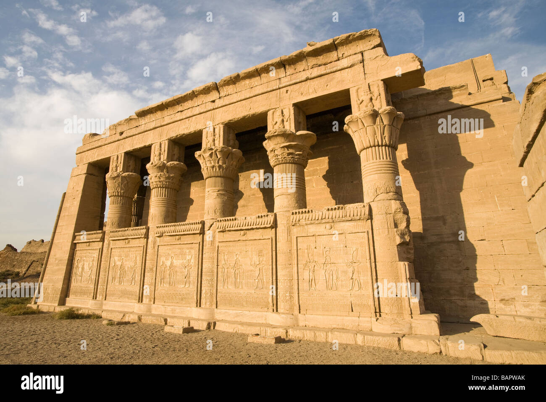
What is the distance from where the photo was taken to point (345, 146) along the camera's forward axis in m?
9.46

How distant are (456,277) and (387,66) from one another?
5.20m

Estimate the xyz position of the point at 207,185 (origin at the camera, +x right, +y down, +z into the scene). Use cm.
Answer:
(-188, -44, 873)

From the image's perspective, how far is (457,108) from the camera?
7949mm

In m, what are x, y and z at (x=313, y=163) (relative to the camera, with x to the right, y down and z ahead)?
(1.35, -1.22, 9.97)

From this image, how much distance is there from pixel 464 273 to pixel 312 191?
15.2 feet

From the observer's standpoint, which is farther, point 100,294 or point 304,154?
point 100,294

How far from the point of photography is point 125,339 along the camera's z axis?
5914mm

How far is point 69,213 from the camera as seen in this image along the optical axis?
37.7ft

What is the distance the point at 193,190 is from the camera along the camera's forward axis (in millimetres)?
12312

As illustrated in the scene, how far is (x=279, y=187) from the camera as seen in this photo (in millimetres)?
7543

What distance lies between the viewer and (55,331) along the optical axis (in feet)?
22.6

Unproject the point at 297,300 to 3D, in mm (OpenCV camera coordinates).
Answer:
(538, 2184, 6633)

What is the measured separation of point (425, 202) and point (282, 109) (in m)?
4.46

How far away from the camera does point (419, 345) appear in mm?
4879

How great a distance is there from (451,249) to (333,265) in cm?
301

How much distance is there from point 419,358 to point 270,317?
314 centimetres

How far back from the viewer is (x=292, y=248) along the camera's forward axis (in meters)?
6.95

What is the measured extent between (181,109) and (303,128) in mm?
4528
